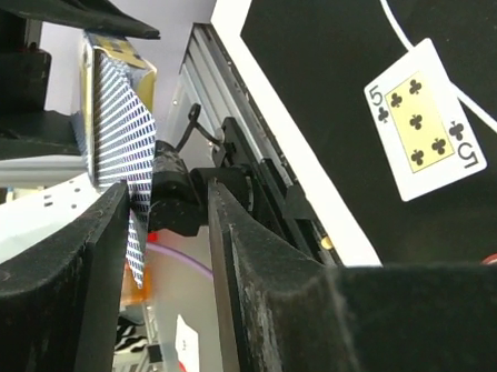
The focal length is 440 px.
**Please, the length of the playing card located at (431, 148)? No need to be exact.**
87mm

**Where along the depth axis is the playing card located at (431, 148), counting from the camera? No need to be exact.**
267mm

